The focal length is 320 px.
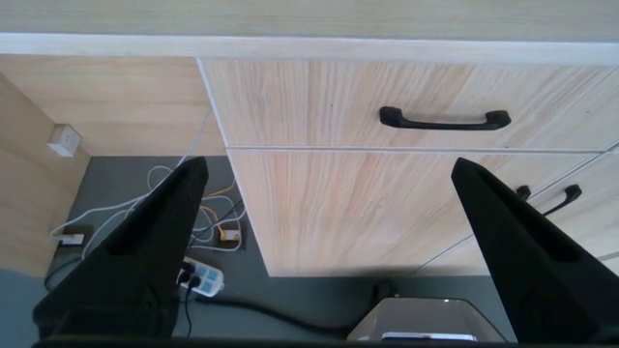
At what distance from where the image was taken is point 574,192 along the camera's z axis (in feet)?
1.525

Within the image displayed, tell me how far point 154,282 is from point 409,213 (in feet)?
1.653

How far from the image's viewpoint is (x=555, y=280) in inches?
2.97

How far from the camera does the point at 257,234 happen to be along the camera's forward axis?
619 millimetres

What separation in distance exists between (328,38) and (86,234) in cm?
109.0

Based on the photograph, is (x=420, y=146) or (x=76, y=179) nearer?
(x=420, y=146)

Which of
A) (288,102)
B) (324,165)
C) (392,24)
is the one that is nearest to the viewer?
(392,24)

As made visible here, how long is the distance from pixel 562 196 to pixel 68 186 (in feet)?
4.180

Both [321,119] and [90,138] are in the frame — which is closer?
[321,119]

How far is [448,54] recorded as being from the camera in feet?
0.829

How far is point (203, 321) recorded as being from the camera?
3.072 feet

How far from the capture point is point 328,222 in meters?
0.576

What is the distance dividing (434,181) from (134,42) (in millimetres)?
375

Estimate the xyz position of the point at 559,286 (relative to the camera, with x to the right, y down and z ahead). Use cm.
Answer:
(5.6, 2.5, 7.4)

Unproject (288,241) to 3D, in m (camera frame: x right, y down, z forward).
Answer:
(-0.045, 0.129, 0.662)

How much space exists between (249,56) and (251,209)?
0.305 meters

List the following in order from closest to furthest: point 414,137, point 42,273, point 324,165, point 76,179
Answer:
point 414,137
point 324,165
point 42,273
point 76,179

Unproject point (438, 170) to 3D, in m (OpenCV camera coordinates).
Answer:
(0.163, -0.009, 0.417)

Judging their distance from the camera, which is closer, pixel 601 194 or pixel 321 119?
pixel 321 119

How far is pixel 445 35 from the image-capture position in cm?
24.2

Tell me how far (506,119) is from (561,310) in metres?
0.290

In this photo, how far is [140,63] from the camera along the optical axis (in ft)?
2.654

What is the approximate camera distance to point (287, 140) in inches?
13.78
